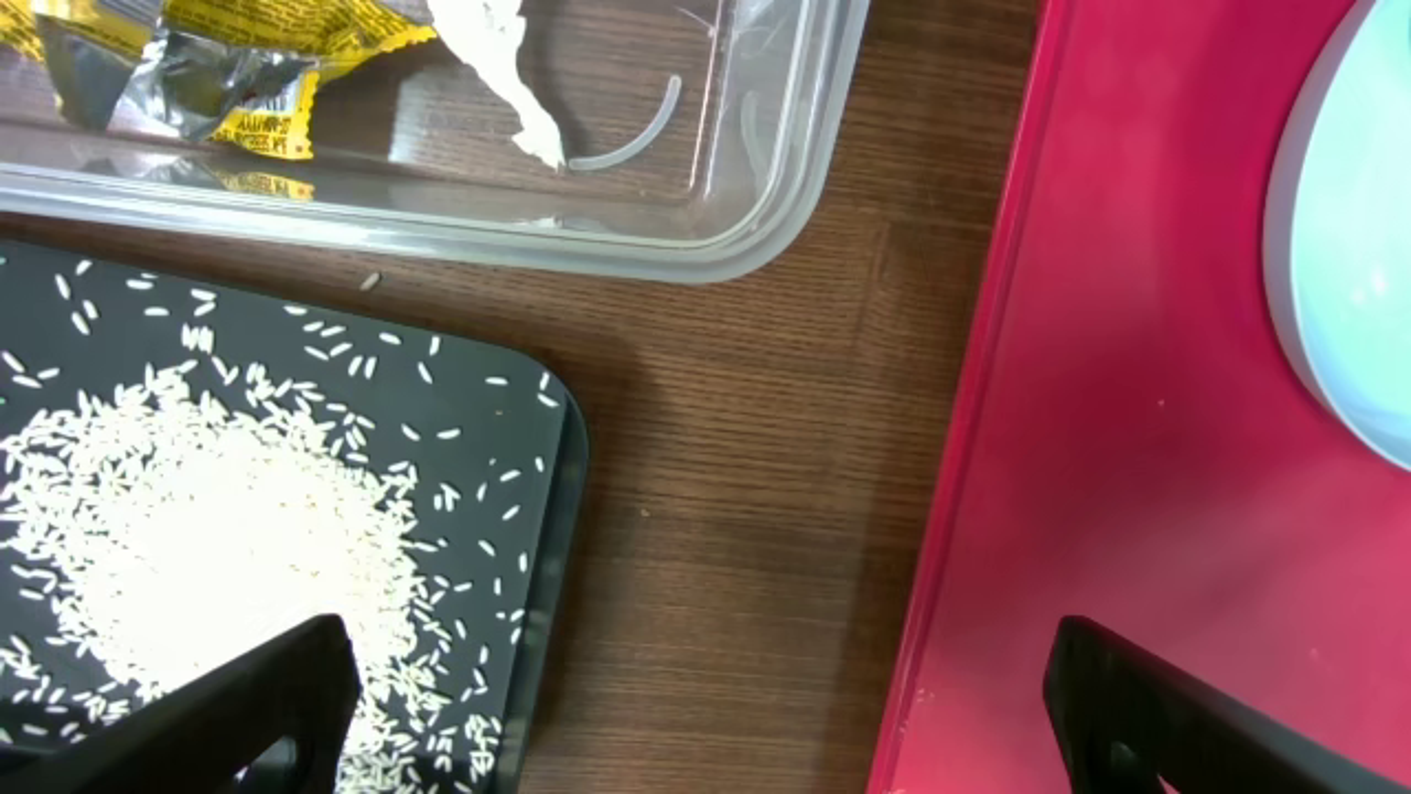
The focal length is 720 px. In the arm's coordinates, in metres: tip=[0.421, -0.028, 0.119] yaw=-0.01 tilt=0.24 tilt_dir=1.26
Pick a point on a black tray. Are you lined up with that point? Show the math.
Black tray: pixel (516, 420)
Where the gripper would land: (674, 413)
Offset right in the picture ≈ -0.047 m
Offset up in the picture ≈ 0.000 m
Picture right, in the arm's axes = (cos(yaw), sin(yaw)) = (cos(-0.01), sin(-0.01)) = (1.000, -0.010)
Picture up, in the arm's axes = (-sin(yaw), cos(yaw)) = (0.010, 1.000)
Move = offset right · picture right + offset up · picture up = -0.047 · (1.000, -0.010) + 0.000 · (0.010, 1.000) = (-0.047, 0.000) m
Goal = tip + move = (0.421, -0.028) + (-0.047, 0.000) = (0.374, -0.028) m
Distance to move = √((-0.047)² + 0.000²) = 0.047 m
Lined up (within 0.02 m)? 0.047 ≥ 0.02, so no
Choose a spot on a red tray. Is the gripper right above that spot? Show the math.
Red tray: pixel (1162, 503)
Where the gripper would land: (674, 413)
Offset right in the picture ≈ 0.165 m
Offset up in the picture ≈ -0.033 m
Picture right, in the arm's axes = (cos(yaw), sin(yaw)) = (cos(-0.01), sin(-0.01)) = (1.000, -0.010)
Picture up, in the arm's axes = (-sin(yaw), cos(yaw)) = (0.010, 1.000)
Move = offset right · picture right + offset up · picture up = 0.165 · (1.000, -0.010) + (-0.033) · (0.010, 1.000) = (0.165, -0.035) m
Goal = tip + move = (0.421, -0.028) + (0.165, -0.035) = (0.586, -0.063) m
Distance to move = √(0.165² + (-0.035)²) = 0.169 m
Lined up (within 0.02 m)? 0.169 ≥ 0.02, so no
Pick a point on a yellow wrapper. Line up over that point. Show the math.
Yellow wrapper: pixel (349, 34)
Where the gripper would land: (674, 413)
Offset right in the picture ≈ -0.081 m
Offset up in the picture ≈ 0.101 m
Picture right, in the arm's axes = (cos(yaw), sin(yaw)) = (cos(-0.01), sin(-0.01)) = (1.000, -0.010)
Picture up, in the arm's axes = (-sin(yaw), cos(yaw)) = (0.010, 1.000)
Move = offset right · picture right + offset up · picture up = -0.081 · (1.000, -0.010) + 0.101 · (0.010, 1.000) = (-0.080, 0.102) m
Goal = tip + move = (0.421, -0.028) + (-0.080, 0.102) = (0.341, 0.074) m
Distance to move = √((-0.080)² + 0.102²) = 0.130 m
Lined up before the move (within 0.02 m)? 0.130 ≥ 0.02, so no
